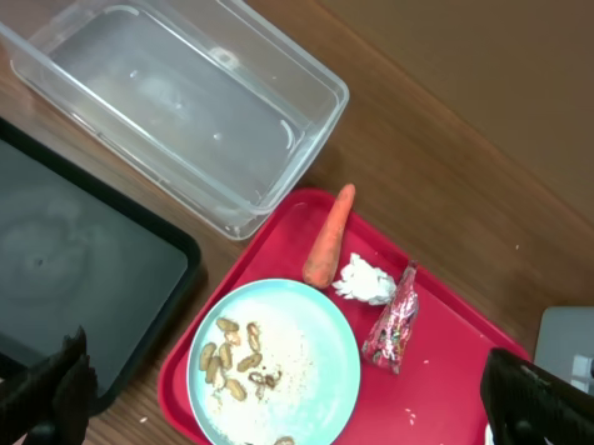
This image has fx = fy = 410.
To drag the red snack wrapper toward the middle of the image, which side of it do you hold, left or right?
left
To set a cup down right next to the red snack wrapper, which side of the image should it go on, left or right?
right
